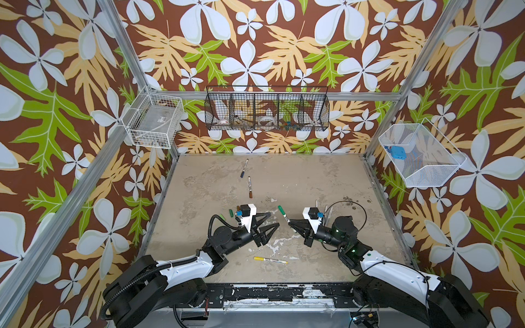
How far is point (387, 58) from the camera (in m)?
0.833
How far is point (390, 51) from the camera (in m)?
0.818
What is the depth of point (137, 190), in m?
0.880
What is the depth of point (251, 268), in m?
0.833
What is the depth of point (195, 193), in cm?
105.3
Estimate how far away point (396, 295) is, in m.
0.558
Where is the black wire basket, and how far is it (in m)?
(231, 107), 0.976 m
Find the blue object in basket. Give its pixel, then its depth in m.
(397, 152), 0.869 m
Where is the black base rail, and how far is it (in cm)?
(243, 295), 76.3 cm
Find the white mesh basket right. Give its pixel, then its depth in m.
(424, 157), 0.821 m
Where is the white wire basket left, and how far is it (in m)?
(153, 120), 0.872 m
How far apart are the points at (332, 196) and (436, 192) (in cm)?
41.2
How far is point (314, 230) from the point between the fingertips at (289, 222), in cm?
10.7
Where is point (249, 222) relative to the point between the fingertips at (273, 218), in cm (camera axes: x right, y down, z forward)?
-8.5, -0.3, -7.0
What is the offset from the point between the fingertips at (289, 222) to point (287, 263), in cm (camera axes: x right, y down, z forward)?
0.2, 18.7, 7.6
